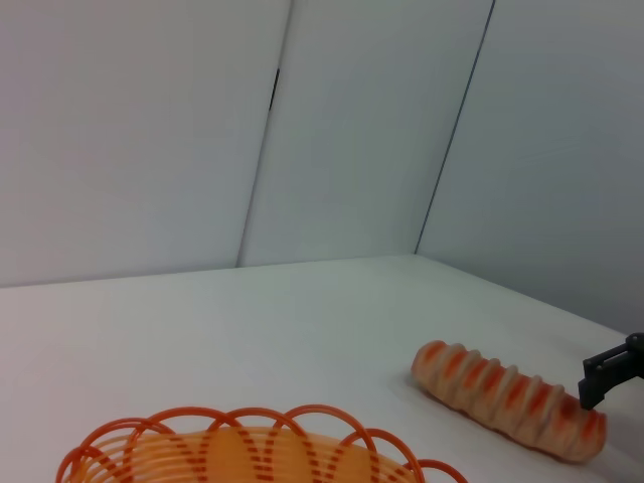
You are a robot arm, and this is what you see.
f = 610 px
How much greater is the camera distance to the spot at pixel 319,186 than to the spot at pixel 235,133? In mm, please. 124
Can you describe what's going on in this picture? A long, ridged, bread-like item in tan and reddish brown lies on a white surface, with a dark gripper part at the right edge beside it. The rim of an orange woven basket with looped edging shows at the bottom. Plain pale panels stand behind the surface.
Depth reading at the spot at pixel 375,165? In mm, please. 810
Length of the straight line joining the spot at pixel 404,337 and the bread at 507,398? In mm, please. 161
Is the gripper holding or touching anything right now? The black gripper part appears to be at the end of the long bread-like item, but it isn't clear whether it has a grip on it.
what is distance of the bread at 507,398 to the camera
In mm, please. 430
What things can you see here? There is an orange woven basket, a long bread-like item, a white surface, pale wall panels and part of a black gripper.
